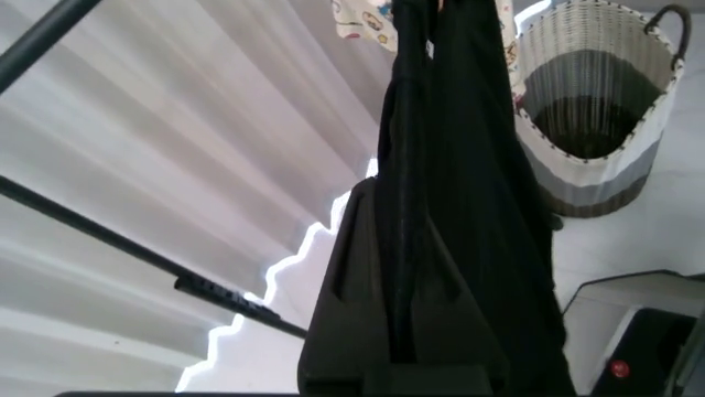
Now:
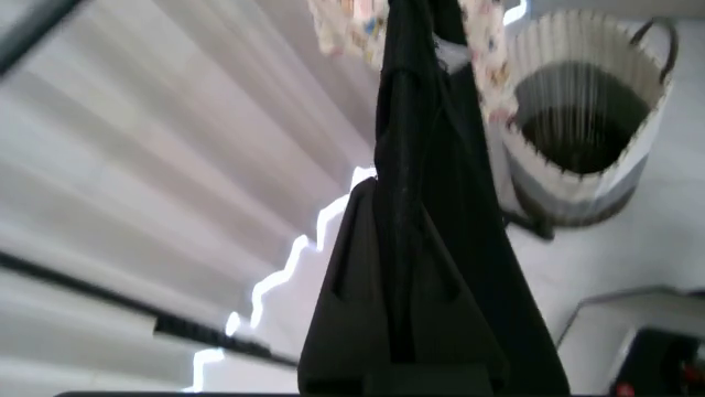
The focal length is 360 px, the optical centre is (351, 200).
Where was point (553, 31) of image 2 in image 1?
[569, 18]
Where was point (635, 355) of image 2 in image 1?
[632, 334]
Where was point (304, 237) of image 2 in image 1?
[318, 222]
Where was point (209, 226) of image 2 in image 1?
[228, 204]
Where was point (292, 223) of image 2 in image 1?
[307, 207]
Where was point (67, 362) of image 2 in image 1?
[95, 325]
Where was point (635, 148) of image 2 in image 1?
[642, 132]
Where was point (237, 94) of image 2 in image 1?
[258, 77]
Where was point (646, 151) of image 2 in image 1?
[656, 137]
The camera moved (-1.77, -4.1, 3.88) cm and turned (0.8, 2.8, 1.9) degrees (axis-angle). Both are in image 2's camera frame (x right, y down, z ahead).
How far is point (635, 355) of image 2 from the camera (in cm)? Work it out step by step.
In image 1: (632, 334)
Lens distortion: small
Corrected for the turn = (632, 334) rotated by (-0.8, -2.8, -1.9) degrees = (610, 326)
Disparity in y = 326 − 355 = -29 px
Pixels from centre = 326 − 200 = 126 px
Depth = (focal length × move down − pixels from centre × move ahead) / disparity = (360 × (-4.1) − 126 × 3.88) / (-29) = (-1476 − 488.88) / (-29) = -1964.88 / (-29) = 67.8 cm
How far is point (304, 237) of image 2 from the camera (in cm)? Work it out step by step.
In image 1: (318, 222)
Lens distortion: small
Corrected for the turn = (318, 222) rotated by (-0.8, -2.8, -1.9) degrees = (301, 229)
Disparity in y = 229 − 237 = -8 px, too small to triangulate
Depth ≈ 157.7 cm
